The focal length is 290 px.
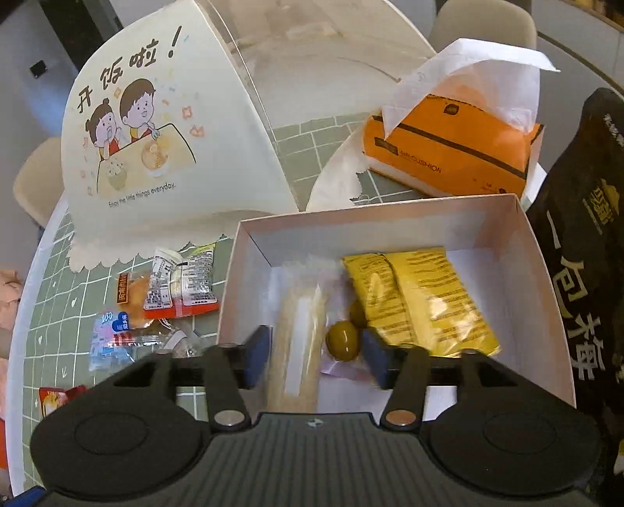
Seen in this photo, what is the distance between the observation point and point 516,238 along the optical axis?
0.164 m

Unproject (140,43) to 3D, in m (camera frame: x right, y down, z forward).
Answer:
(-0.188, -0.236, 0.200)

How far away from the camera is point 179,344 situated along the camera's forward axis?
23.0 centimetres

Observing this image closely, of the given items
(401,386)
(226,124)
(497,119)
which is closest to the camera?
(401,386)

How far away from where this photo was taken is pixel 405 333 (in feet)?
0.532

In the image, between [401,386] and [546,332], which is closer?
[401,386]

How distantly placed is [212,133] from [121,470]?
0.828 feet

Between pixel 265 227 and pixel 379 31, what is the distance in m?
0.392

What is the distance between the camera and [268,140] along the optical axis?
0.221 m

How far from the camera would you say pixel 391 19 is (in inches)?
12.43

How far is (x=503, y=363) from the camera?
0.540ft

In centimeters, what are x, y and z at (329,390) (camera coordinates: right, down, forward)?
(1.0, 8.9, 18.8)

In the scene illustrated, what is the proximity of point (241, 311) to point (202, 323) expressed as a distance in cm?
7.6

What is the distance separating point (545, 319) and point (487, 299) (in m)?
0.065

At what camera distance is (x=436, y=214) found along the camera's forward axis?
0.182 metres

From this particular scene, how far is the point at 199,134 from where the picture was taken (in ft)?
0.753

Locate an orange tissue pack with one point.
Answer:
(452, 156)

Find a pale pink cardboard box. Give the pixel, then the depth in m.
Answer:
(543,274), 0.132 m

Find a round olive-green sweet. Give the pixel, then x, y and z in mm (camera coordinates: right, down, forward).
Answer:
[342, 341], at (17, 49, 175)

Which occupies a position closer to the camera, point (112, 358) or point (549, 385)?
point (549, 385)
